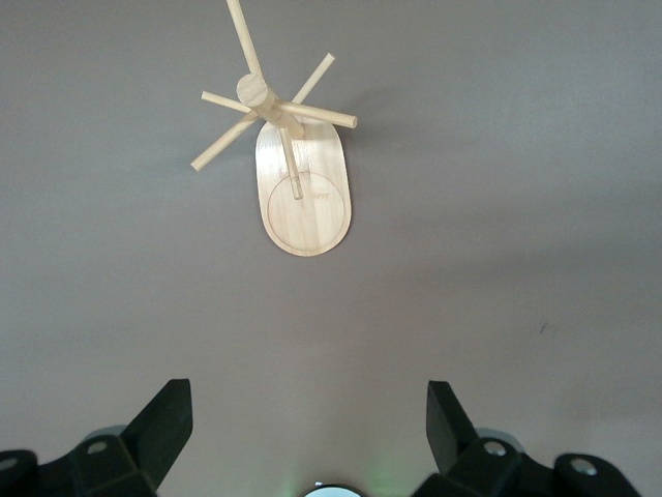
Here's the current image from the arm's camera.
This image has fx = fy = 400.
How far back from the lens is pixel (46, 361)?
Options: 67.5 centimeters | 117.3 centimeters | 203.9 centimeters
67.5 centimeters
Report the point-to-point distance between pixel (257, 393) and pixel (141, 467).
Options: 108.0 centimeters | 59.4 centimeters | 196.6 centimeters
59.4 centimeters
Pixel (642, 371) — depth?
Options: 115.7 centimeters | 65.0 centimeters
65.0 centimeters
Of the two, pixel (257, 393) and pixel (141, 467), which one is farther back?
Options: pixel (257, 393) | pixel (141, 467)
pixel (257, 393)
